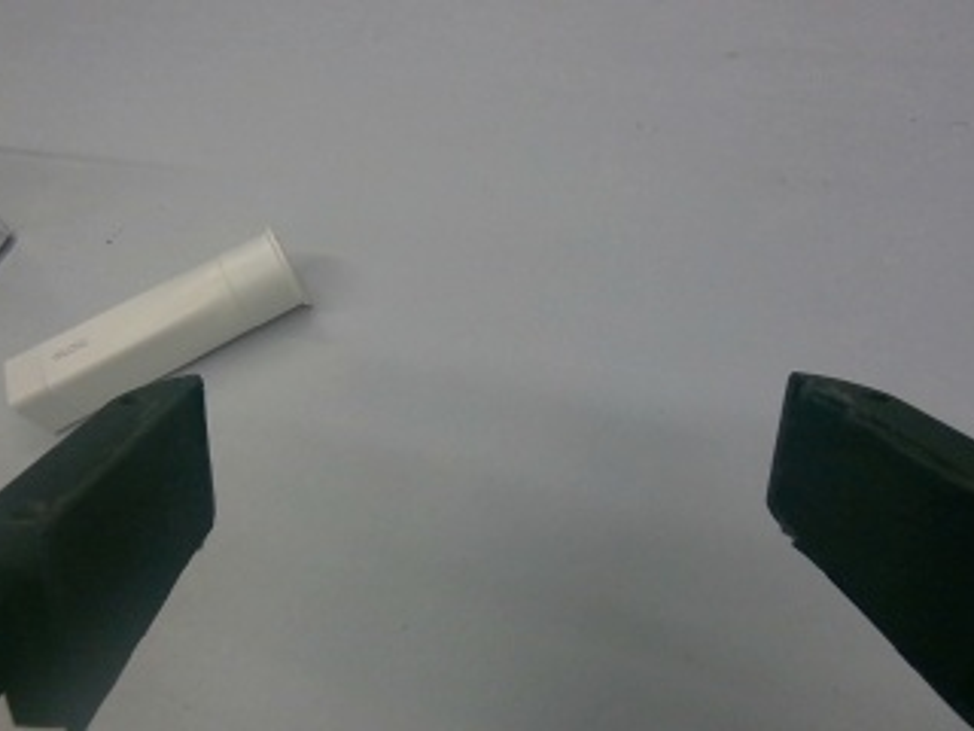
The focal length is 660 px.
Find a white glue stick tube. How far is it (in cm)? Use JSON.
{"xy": [156, 330], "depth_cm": 18.8}
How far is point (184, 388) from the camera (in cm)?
9.2
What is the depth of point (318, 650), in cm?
15.2
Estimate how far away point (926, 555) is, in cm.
6.9
